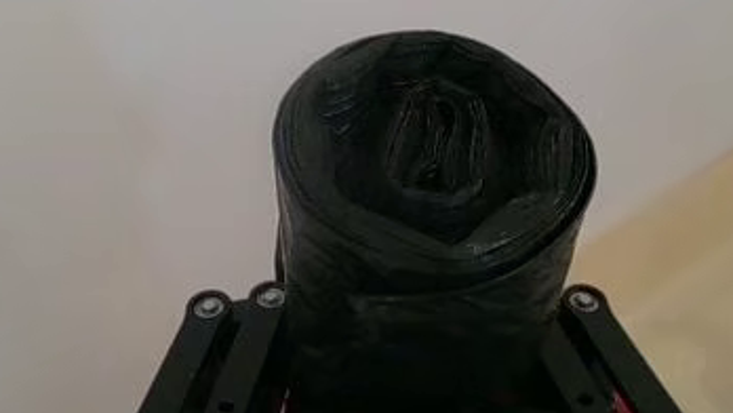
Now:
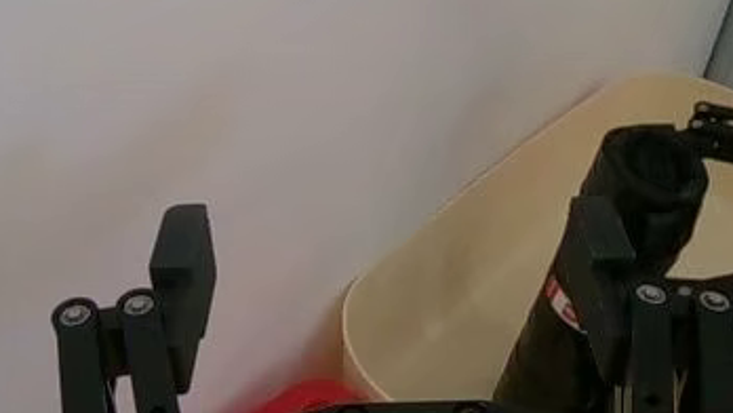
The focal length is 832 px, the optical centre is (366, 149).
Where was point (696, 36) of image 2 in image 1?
out of view
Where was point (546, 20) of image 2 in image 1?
out of view
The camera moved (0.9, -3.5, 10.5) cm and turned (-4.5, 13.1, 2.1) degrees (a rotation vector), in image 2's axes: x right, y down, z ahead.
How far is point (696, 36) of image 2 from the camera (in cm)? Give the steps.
Same point in image 1: out of view, so can't triangulate
Depth by eye ≈ 72.9 cm
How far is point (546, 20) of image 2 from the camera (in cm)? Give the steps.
Same point in image 1: out of view, so can't triangulate
Depth by eye ≈ 44.5 cm
